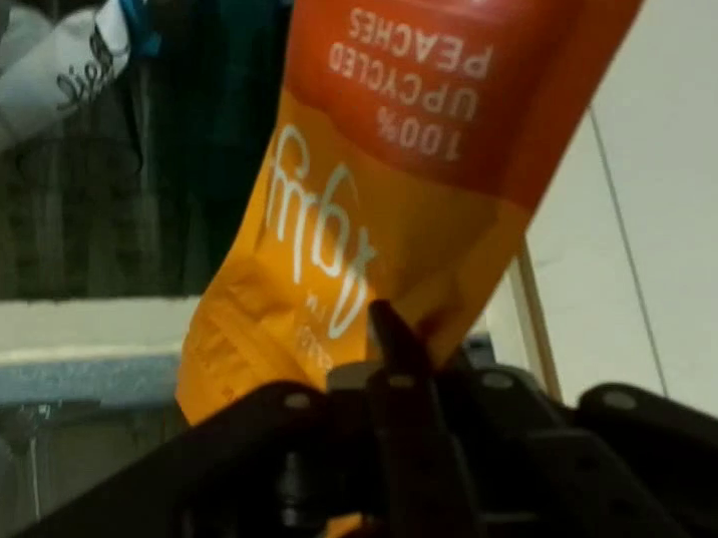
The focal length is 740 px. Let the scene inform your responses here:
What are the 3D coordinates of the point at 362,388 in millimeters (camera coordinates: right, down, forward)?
(0, 22, 138)

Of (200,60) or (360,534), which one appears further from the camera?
(200,60)

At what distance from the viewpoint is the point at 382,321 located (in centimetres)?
15.8

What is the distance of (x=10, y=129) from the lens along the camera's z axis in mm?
368

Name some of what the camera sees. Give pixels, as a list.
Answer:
- crumpled packet (412, 94)

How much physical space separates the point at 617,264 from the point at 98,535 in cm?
31.9

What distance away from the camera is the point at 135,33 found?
426mm

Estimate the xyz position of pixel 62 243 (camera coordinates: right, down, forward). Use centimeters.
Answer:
(-22.9, -2.0, 54.7)

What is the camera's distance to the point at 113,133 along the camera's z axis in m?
0.518

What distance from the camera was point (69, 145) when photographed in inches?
20.49

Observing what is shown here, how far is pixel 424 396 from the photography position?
0.128m

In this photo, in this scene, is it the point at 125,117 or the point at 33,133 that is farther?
the point at 125,117

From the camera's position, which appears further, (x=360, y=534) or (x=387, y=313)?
(x=387, y=313)

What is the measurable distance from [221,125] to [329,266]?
36.2 cm

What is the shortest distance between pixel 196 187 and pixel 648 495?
516mm

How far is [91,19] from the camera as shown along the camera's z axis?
397mm

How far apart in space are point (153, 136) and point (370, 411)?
0.480 m

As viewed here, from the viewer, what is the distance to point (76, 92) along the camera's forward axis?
38.9 centimetres
